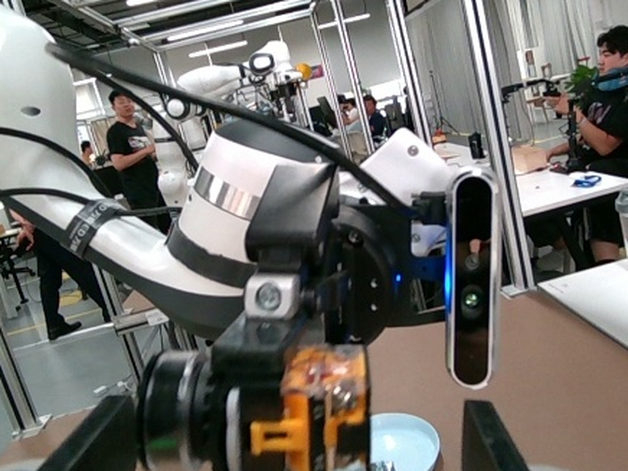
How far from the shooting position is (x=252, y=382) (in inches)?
6.72

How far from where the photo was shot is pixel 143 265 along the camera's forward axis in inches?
14.01

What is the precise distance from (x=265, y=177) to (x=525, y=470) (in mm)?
206

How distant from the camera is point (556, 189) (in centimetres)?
209.2

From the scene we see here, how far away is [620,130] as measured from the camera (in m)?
2.373

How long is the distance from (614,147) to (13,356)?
239.0 cm

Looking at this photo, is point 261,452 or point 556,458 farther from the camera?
point 556,458

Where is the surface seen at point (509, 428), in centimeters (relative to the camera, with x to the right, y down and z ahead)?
(29.2, 28.8, 83.1)

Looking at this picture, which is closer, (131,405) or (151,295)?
(131,405)

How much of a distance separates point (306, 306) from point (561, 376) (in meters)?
0.853

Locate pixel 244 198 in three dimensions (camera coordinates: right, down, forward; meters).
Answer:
(-0.037, -0.020, 0.302)

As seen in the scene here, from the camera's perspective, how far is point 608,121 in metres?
2.396

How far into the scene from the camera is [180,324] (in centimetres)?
35.6

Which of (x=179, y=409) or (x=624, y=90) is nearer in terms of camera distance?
(x=179, y=409)

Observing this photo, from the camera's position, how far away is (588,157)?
2461mm

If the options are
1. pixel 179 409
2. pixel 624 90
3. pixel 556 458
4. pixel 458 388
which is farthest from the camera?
pixel 624 90

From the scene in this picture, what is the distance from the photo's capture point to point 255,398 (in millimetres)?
170

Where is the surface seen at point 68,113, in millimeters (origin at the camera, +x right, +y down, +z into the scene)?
(-182, -91, 417)

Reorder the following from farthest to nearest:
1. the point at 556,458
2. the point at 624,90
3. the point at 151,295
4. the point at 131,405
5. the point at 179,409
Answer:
the point at 624,90 > the point at 556,458 > the point at 151,295 > the point at 179,409 > the point at 131,405

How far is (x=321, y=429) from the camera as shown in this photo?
0.165m

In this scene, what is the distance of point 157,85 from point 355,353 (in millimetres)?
173

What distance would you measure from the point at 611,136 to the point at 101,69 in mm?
2555

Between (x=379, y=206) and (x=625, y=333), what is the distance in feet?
2.963
